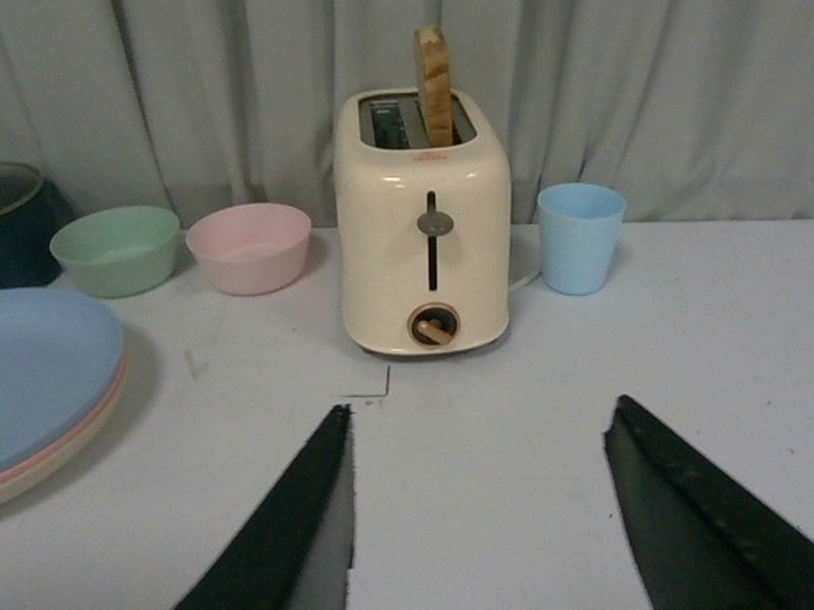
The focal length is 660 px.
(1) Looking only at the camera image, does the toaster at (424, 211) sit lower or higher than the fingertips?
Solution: higher
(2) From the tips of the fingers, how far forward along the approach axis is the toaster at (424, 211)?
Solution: 33.4 centimeters
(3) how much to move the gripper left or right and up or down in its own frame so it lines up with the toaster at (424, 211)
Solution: 0.9 centimeters right / 12.5 centimeters down
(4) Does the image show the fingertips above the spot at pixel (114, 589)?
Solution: yes
